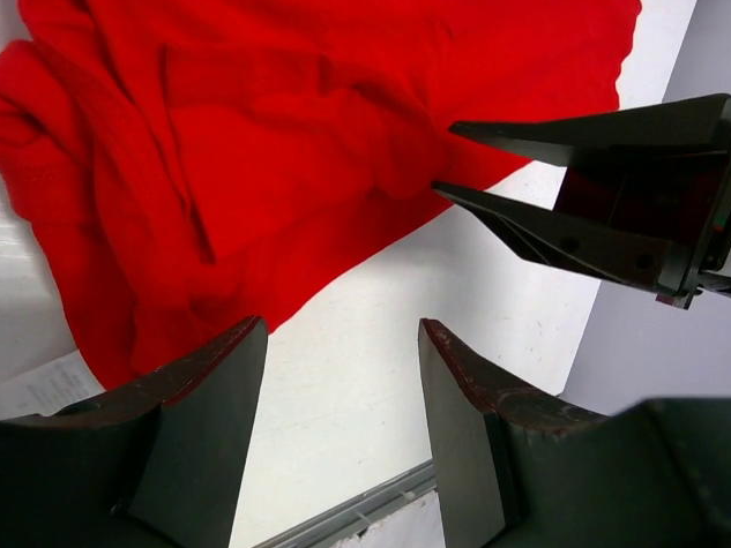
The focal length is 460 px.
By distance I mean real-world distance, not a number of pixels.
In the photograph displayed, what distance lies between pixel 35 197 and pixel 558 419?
0.163m

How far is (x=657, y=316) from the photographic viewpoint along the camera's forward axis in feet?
2.526

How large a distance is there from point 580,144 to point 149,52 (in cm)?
18.5

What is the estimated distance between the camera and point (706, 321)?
2.397 feet

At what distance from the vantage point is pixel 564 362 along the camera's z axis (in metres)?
0.748

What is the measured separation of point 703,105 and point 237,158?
18.8 cm

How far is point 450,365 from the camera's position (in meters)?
0.101

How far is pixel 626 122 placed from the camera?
0.665 feet

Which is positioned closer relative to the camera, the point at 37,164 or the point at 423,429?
the point at 37,164

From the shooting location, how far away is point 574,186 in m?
0.256

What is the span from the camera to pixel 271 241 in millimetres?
214

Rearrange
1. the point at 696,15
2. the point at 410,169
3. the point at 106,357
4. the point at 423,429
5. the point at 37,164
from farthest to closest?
the point at 696,15, the point at 423,429, the point at 410,169, the point at 106,357, the point at 37,164

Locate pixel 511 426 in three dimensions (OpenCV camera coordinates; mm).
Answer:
(20, 21, 61)

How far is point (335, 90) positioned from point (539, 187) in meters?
0.324

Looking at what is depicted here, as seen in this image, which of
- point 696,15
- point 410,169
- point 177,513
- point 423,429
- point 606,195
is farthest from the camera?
point 696,15

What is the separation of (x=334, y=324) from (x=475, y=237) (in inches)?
6.68

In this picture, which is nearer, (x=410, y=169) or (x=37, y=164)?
(x=37, y=164)

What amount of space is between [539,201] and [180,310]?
413 mm

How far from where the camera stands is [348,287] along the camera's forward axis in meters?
0.300

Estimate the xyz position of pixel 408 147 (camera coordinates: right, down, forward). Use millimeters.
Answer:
(24, -71, 255)

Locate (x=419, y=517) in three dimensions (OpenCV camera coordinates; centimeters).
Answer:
(5.9, 26.4, 48.6)

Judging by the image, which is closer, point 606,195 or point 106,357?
point 106,357

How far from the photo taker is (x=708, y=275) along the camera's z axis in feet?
0.629
